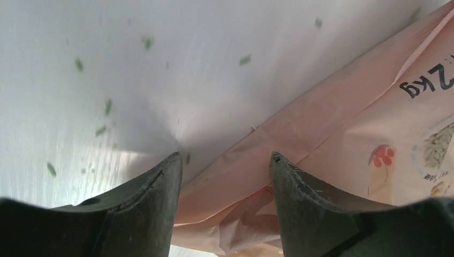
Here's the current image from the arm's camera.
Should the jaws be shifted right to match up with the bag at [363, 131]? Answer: Yes
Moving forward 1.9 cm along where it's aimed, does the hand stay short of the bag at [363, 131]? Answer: No
